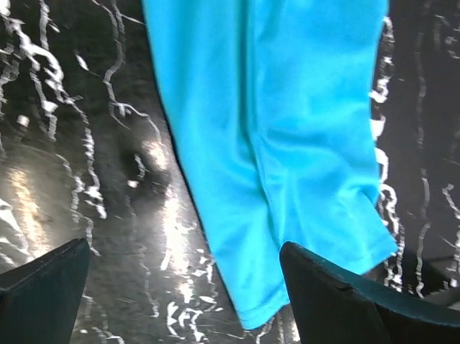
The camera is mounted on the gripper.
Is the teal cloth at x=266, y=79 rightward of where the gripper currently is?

Yes

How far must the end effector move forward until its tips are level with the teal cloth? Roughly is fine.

6 in

